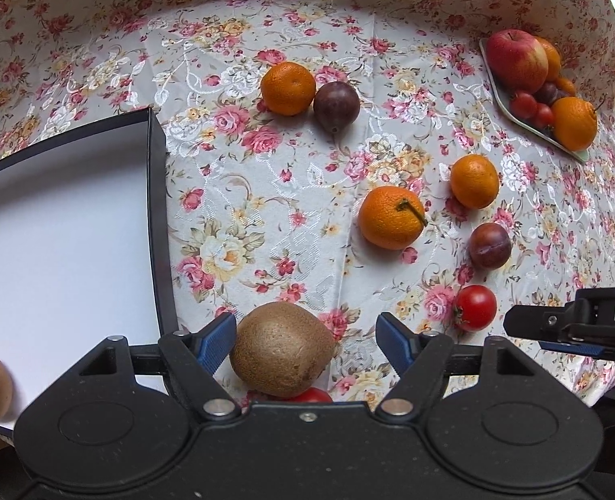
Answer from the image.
i need the depth for point (317, 170)
Tell me briefly.
The camera's distance to point (317, 170) comes out to 20.4 cm.
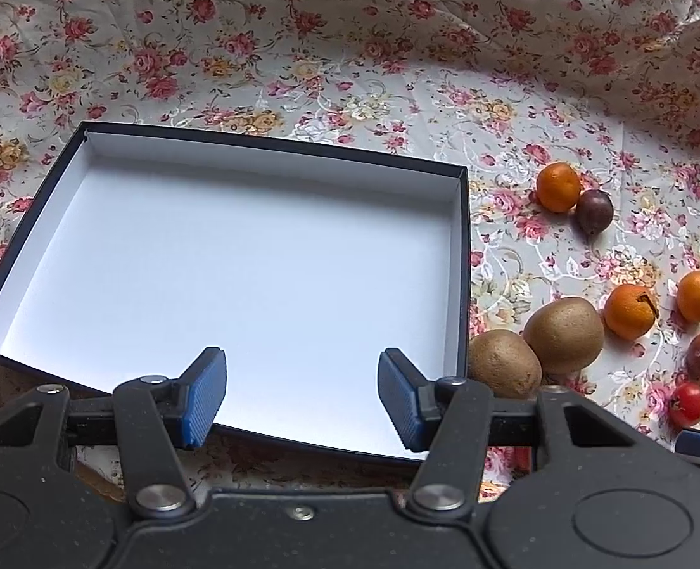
i need the depth for point (488, 348)
Tell me briefly.
The camera's distance to point (488, 348) comes out to 26.9 cm.
